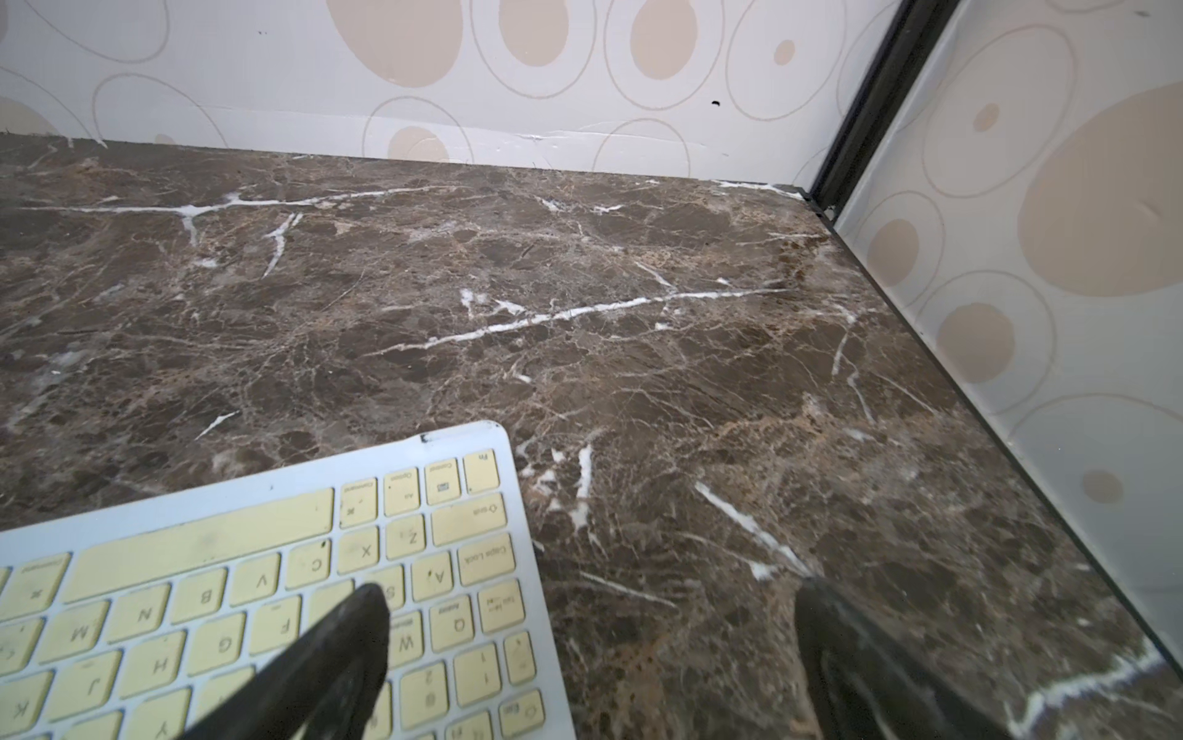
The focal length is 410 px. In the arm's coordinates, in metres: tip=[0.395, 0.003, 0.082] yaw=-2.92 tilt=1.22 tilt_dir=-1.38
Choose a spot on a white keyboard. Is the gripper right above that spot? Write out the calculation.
White keyboard: at (158, 594)
Spot straight below the gripper: (572, 666)
Offset right in the image ≈ -0.145 m
Offset up in the image ≈ 0.014 m
Image right, in the arm's axes = (cos(yaw), sin(yaw)) = (cos(-2.92), sin(-2.92)) = (-0.976, -0.220)
Image up, in the arm's axes = (-sin(yaw), cos(yaw)) = (0.220, -0.976)
Move = offset right · image right + offset up · image up = -0.145 · (-0.976, -0.220) + 0.014 · (0.220, -0.976) = (0.145, 0.018) m
Goal = tip + move = (0.395, 0.003) + (0.145, 0.018) = (0.540, 0.021) m
Length of the move = √(0.145² + 0.018²) = 0.146 m
Lined up (within 0.02 m)? 0.146 ≥ 0.02, so no
